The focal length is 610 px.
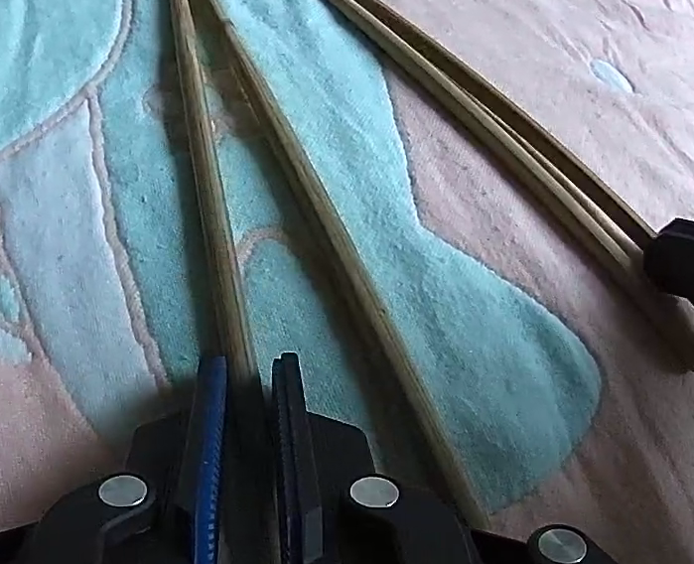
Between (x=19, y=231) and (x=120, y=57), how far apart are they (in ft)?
0.24

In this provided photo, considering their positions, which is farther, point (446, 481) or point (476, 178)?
point (476, 178)

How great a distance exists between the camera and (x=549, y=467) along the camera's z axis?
0.14 meters

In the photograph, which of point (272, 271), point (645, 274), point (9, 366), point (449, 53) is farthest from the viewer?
point (449, 53)

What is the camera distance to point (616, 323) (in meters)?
0.17

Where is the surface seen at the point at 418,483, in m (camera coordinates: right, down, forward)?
(0.016, 0.044, 0.129)

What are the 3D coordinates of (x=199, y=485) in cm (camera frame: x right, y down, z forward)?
(-2.0, 3.0, 8.4)

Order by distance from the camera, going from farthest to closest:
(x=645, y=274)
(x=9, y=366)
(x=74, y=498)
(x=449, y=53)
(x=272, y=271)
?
(x=449, y=53), (x=645, y=274), (x=272, y=271), (x=9, y=366), (x=74, y=498)

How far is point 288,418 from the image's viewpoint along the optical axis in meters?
0.10

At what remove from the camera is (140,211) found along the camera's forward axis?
0.486 ft

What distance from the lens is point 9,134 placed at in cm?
15.0

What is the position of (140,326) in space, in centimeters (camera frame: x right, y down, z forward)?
(-4.6, 1.0, 13.2)

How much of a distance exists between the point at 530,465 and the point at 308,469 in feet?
0.22

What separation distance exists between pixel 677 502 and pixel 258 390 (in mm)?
114

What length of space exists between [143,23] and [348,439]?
0.519ft

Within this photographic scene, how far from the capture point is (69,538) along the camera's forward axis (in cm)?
7.0

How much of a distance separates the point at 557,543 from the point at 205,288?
9.7 centimetres

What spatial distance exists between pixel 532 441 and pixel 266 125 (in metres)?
0.11

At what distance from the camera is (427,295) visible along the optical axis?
0.508 ft

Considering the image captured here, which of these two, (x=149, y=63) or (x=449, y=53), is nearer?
(x=149, y=63)

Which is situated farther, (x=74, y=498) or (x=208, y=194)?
(x=208, y=194)

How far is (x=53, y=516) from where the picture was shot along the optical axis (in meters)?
0.07

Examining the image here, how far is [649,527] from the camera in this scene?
0.13 metres
